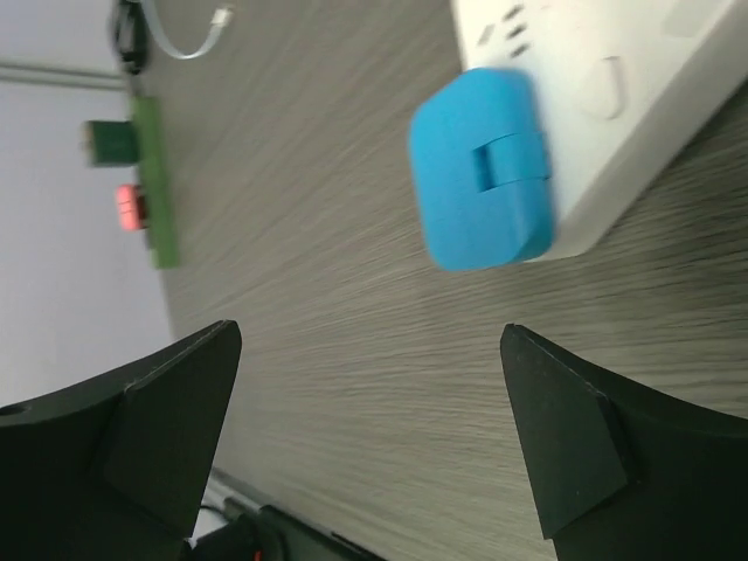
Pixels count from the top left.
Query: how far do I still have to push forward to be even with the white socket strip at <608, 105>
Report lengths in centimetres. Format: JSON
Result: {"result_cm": 3.5}
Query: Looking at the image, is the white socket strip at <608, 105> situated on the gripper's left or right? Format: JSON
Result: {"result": "right"}
